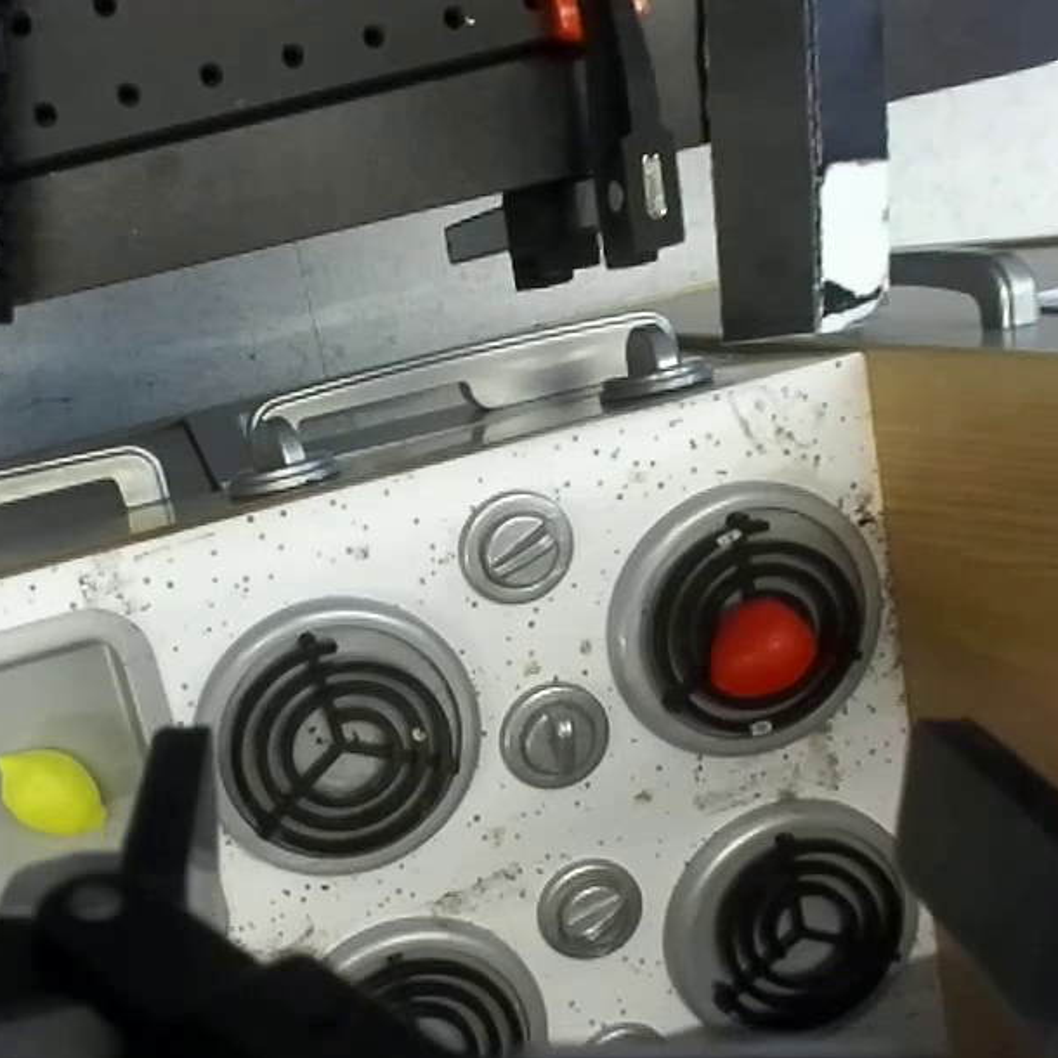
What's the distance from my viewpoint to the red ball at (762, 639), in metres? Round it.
0.60 m.

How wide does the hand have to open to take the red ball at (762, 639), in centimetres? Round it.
5 cm.

